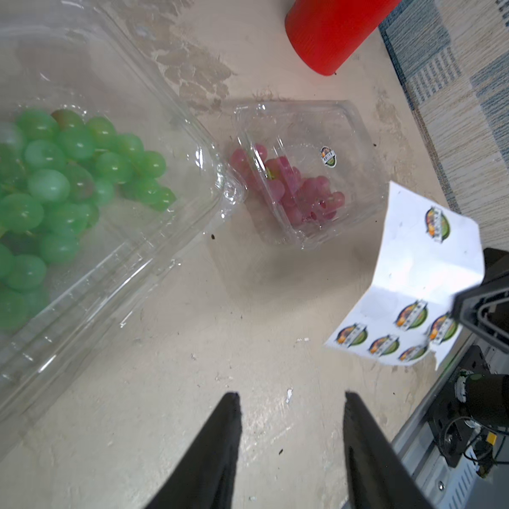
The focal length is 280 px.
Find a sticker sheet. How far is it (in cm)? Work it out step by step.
Pixel: (399, 324)
Edges: (383, 363), (445, 208)
Size in pixels = √((445 − 383)² + (363 − 208)²) = 167 px
Physical size ≈ 10.5 cm
Depth = focal length × physical size / size in pixels = 280 × 10.5 / 167 = 17.6 cm
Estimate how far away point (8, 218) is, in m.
0.14
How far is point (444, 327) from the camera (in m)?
0.18
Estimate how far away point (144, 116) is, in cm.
25.2
